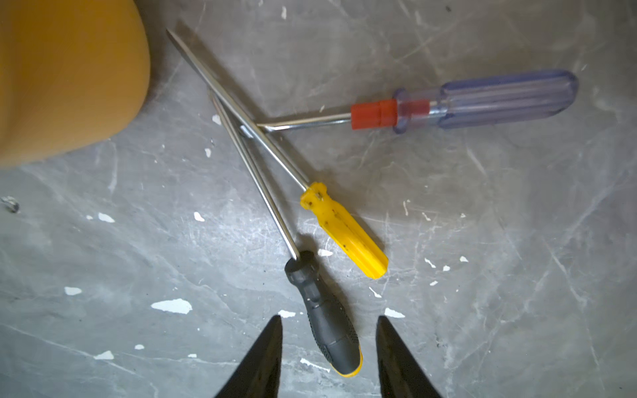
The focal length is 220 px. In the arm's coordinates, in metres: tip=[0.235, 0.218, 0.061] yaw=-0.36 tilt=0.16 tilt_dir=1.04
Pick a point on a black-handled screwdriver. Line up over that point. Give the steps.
Black-handled screwdriver: pixel (323, 309)
Where the gripper would land: (319, 262)
Offset right in the image ≈ 0.003 m
Offset up in the image ≈ -0.025 m
Image right, in the arm's axes = (cos(yaw), sin(yaw)) = (cos(-0.36), sin(-0.36)) = (0.936, -0.352)
Image up, in the arm's axes = (-sin(yaw), cos(yaw)) = (0.352, 0.936)
Move = offset right × image right + offset up × image up = 0.003 × (0.936, -0.352) + (-0.025) × (0.352, 0.936) = (-0.006, -0.024) m
New position = tip + move = (0.235, 0.218) + (-0.006, -0.024) = (0.229, 0.194) m
Length of the move = √((-0.006)² + (-0.024)²) = 0.025 m
Lined up already (within 0.02 m)? 0.025 ≥ 0.02, so no
